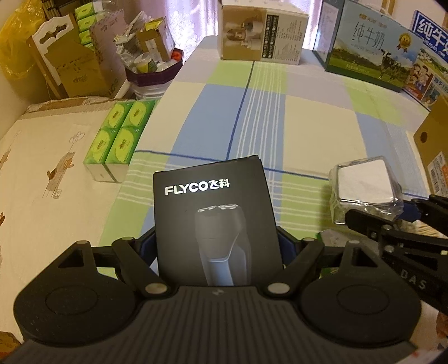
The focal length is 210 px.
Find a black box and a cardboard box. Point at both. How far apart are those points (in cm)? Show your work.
Black box: pixel (217, 233), depth: about 12.3 cm
Cardboard box: pixel (254, 29), depth: about 34.7 cm
Gap across the image: about 34.8 cm
Depth gap = 34.7 - 12.3 = 22.4 cm
Distance = sqrt(gap across the image^2 + depth gap^2) = sqrt(34.8^2 + 22.4^2) = 41.4 cm
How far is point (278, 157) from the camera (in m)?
0.27
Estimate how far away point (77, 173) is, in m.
0.59
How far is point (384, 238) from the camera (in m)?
0.11
